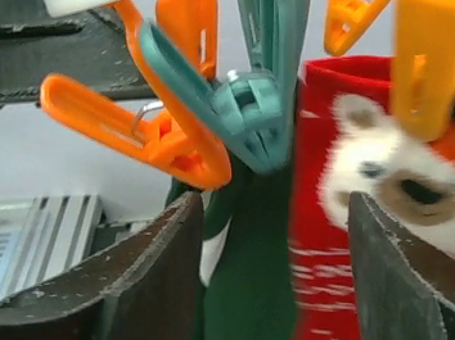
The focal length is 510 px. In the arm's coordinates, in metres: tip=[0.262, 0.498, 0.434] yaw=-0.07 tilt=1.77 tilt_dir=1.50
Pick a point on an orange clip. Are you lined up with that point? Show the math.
Orange clip: pixel (352, 13)
Spot straight below the gripper: (275, 204)
Error right in the image: about 0.033 m
Error up in the image: about 0.103 m
Image right, in the arm's axes = (cos(yaw), sin(yaw)) = (cos(-0.07), sin(-0.07)) = (0.998, -0.070)
Image up, in the arm's axes = (-sin(yaw), cos(yaw)) = (0.070, 0.998)
Move = error right * image right + error up * image up = 0.033 * (0.998, -0.070) + 0.103 * (0.070, 0.998) = (0.040, 0.100) m
Goal = tip + move = (0.262, 0.498) + (0.040, 0.100) = (0.302, 0.598) m
Length of the move = sqrt(0.040^2 + 0.100^2) = 0.108 m
Lined up (within 0.02 m)? 0.108 >= 0.02, so no
